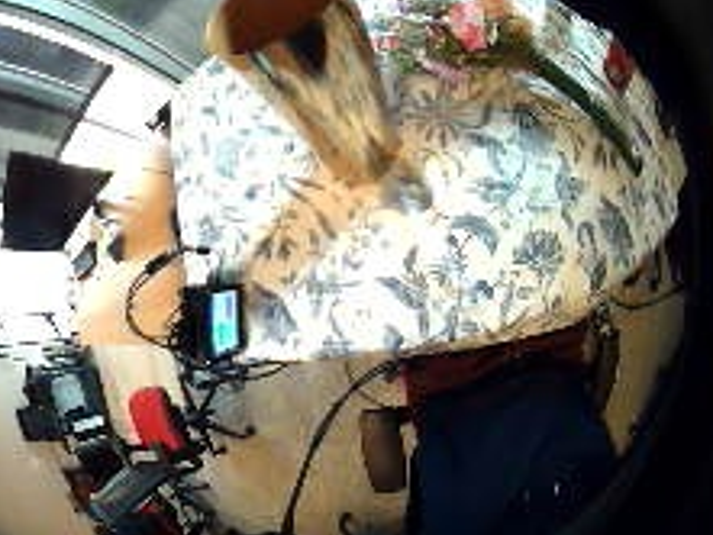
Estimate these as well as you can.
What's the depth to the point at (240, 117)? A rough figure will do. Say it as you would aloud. Forty-two centimetres.
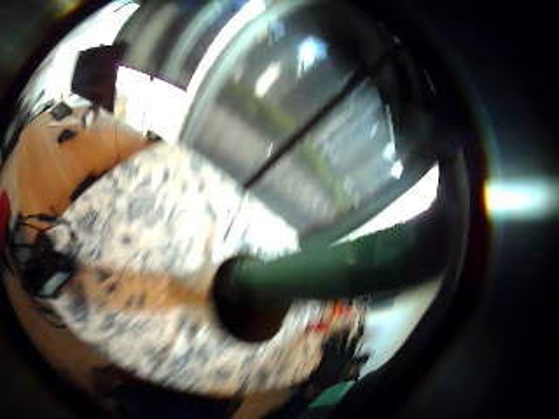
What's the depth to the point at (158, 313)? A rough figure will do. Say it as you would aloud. Twenty-three centimetres.
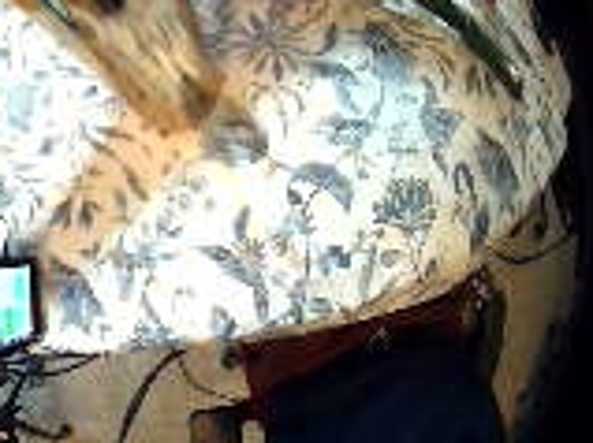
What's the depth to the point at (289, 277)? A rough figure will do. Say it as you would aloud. Thirty-three centimetres.
